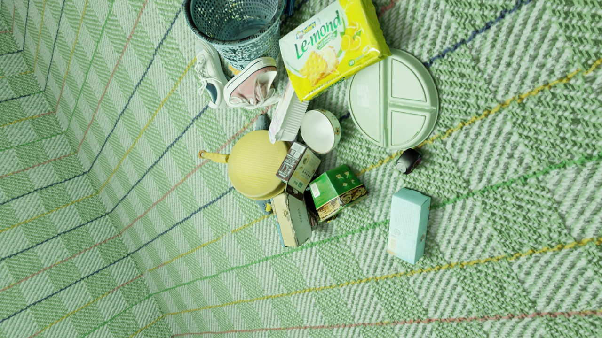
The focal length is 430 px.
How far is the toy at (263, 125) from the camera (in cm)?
130.9
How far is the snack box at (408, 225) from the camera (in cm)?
101.9
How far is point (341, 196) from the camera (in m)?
1.054
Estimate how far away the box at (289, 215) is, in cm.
122.3
